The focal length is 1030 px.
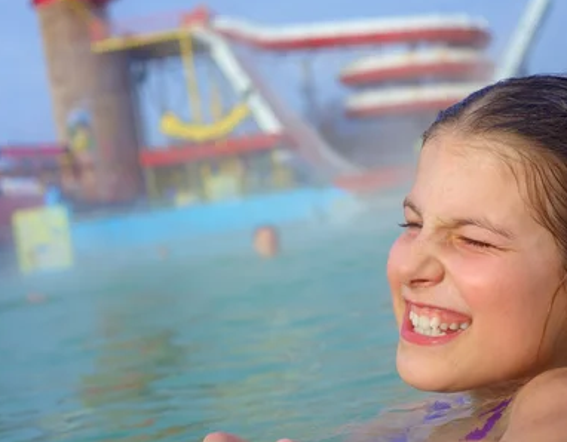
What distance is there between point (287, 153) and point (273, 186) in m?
0.70

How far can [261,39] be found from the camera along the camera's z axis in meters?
21.3

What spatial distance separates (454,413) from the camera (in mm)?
1648

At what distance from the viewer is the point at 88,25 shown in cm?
2039

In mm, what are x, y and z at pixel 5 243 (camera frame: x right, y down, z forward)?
(-3503, 295, 13190)

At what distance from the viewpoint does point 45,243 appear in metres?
12.9

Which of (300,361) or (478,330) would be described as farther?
(300,361)

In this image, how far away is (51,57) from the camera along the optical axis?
20.5 m

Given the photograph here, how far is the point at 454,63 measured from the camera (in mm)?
21991

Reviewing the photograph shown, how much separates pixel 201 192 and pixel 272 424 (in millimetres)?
18046

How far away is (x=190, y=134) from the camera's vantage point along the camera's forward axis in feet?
66.9

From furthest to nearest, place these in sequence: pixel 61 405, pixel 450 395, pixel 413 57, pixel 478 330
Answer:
pixel 413 57, pixel 61 405, pixel 450 395, pixel 478 330

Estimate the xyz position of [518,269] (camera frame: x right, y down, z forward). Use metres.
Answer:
(0.31, 0.06, 1.35)

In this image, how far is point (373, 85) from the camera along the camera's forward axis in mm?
22876

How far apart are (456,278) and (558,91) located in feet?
1.06

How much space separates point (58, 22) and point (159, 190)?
377 centimetres

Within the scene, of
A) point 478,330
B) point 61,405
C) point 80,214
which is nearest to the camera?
point 478,330

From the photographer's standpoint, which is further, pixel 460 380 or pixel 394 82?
pixel 394 82

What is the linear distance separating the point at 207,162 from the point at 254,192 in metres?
1.56

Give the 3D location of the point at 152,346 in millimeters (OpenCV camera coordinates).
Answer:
(-544, 520, 4280)

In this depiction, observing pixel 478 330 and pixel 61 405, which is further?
pixel 61 405

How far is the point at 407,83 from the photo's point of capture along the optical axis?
22643 mm

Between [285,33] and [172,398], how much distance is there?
19051 millimetres
